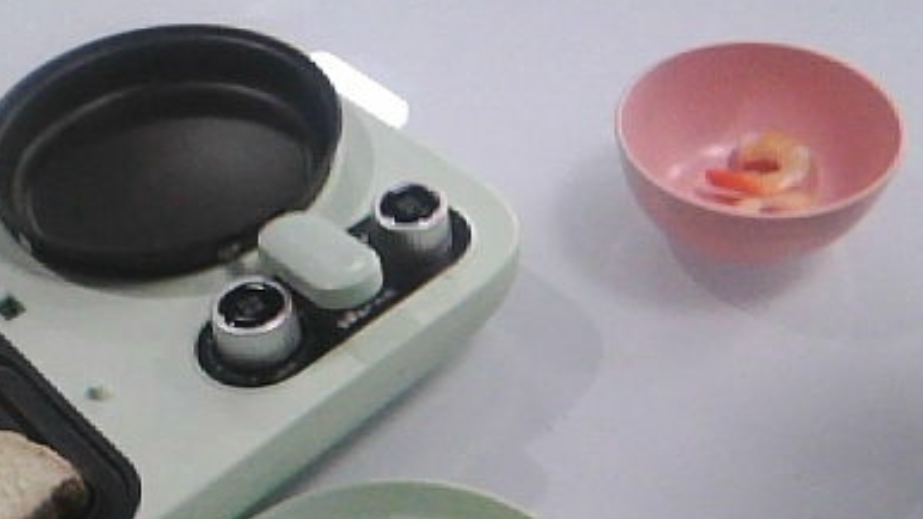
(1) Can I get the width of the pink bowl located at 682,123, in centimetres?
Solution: 12.9 cm.
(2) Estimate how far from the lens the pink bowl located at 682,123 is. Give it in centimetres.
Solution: 60.7 cm.
